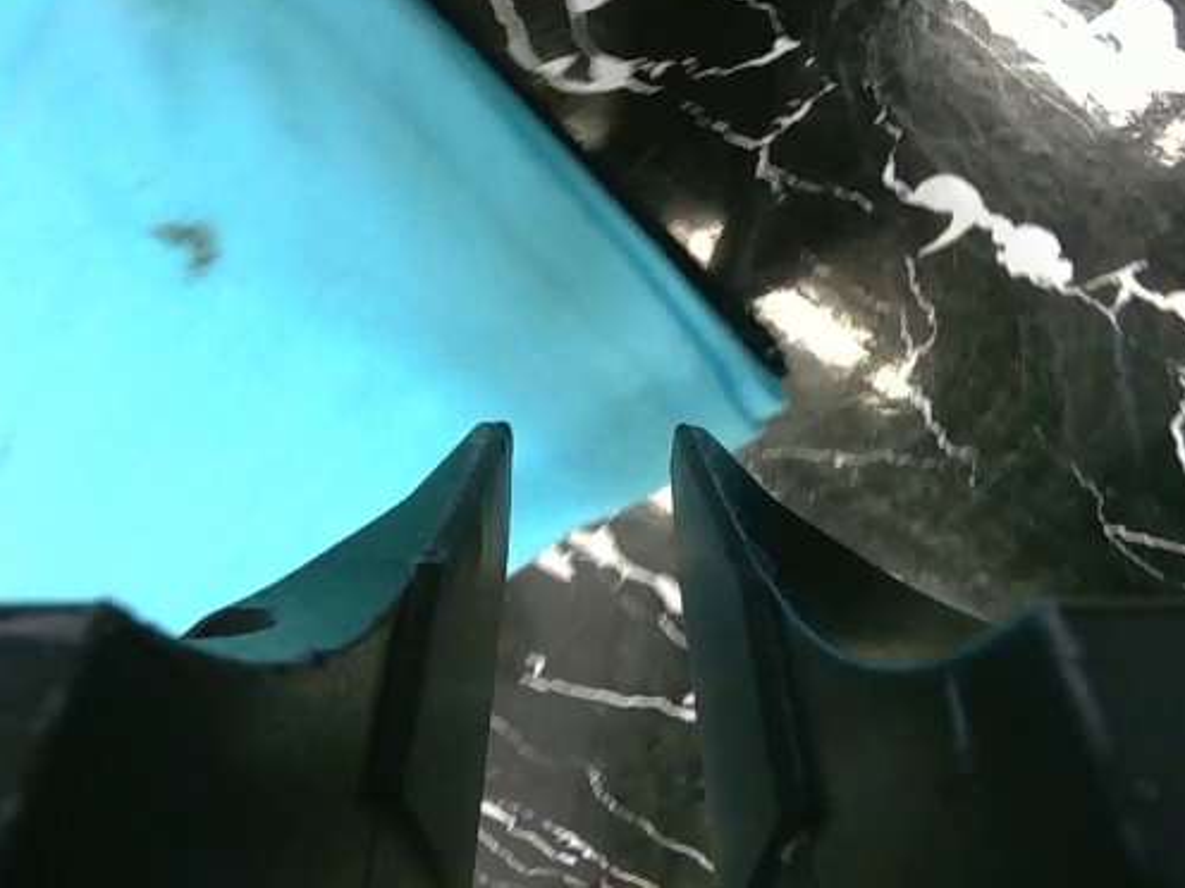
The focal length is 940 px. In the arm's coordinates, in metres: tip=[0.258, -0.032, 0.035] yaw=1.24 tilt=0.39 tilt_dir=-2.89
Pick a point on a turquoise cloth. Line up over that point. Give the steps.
Turquoise cloth: pixel (199, 242)
Where the gripper would land: (618, 366)
Offset right in the image: about -0.077 m
Offset up in the image: about 0.018 m
Image right, in the arm's axes = (cos(yaw), sin(yaw)) = (cos(1.24), sin(1.24)) = (0.325, 0.946)
Image up, in the arm's axes = (-sin(yaw), cos(yaw)) = (-0.946, 0.325)
Move = offset right * image right + offset up * image up = -0.077 * (0.325, 0.946) + 0.018 * (-0.946, 0.325) = (-0.042, -0.067) m
New position = tip + move = (0.258, -0.032) + (-0.042, -0.067) = (0.216, -0.099) m
Length of the move = sqrt((-0.042)^2 + (-0.067)^2) = 0.079 m
Lined up before moving (within 0.02 m)? 0.079 >= 0.02, so no
